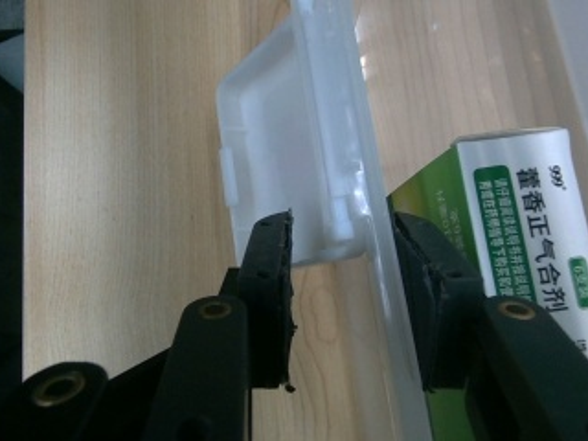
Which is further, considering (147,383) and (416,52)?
(416,52)

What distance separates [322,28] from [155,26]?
150 millimetres

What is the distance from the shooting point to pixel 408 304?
0.272 ft

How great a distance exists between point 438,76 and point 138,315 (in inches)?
7.30

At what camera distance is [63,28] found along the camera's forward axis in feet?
0.657

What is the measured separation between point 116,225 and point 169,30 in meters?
0.101

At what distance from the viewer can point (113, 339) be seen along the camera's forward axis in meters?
0.176

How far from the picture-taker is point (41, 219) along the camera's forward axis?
0.602 feet

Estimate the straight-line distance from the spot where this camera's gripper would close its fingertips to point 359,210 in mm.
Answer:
32

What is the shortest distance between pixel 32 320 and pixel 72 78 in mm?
115

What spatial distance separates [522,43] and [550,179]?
153mm

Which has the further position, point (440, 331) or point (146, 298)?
point (146, 298)

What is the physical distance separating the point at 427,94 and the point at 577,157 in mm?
83

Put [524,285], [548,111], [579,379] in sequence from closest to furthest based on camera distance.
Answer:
1. [579,379]
2. [524,285]
3. [548,111]

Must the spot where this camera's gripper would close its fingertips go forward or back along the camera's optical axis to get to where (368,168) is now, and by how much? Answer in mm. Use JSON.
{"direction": "back", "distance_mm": 30}

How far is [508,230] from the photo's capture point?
9.3 cm

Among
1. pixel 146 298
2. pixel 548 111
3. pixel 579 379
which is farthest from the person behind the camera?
pixel 548 111

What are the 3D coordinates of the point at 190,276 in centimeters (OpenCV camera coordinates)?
(-4.7, 2.5, 18.2)

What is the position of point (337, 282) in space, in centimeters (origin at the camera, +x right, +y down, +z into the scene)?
(2.0, 2.8, 18.3)

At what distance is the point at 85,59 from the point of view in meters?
0.198

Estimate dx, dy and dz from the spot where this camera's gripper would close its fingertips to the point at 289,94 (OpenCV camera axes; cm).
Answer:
(-1.3, -4.2, 0.2)

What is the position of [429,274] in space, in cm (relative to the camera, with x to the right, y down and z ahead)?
(2.5, 1.0, 7.4)

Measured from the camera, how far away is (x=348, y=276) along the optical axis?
0.183 m

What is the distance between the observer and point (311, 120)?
8.4 cm

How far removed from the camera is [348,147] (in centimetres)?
8.3

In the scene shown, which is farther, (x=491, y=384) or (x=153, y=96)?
(x=153, y=96)

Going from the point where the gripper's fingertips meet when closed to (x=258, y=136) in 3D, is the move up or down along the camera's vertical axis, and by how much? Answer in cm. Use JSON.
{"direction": "up", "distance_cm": 3.4}
